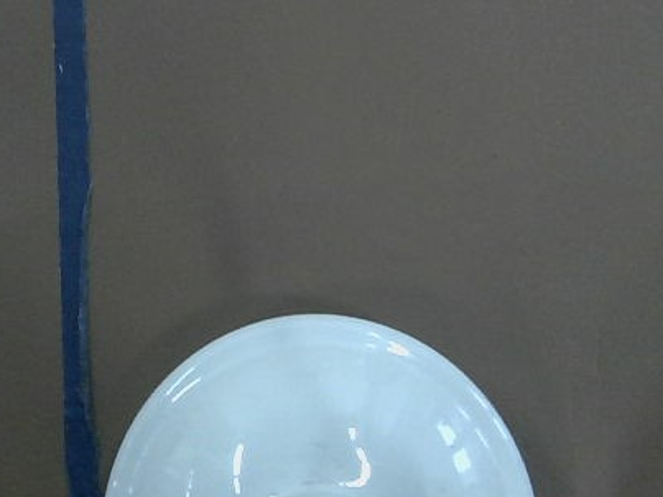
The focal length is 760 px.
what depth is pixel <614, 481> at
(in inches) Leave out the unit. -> 8.4
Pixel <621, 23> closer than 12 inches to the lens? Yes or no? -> Yes.
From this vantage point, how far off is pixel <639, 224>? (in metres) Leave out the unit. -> 0.221
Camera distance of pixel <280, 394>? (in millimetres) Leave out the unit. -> 205
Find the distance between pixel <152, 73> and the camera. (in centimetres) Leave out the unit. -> 22.1
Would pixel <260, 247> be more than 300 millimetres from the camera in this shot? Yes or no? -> No.
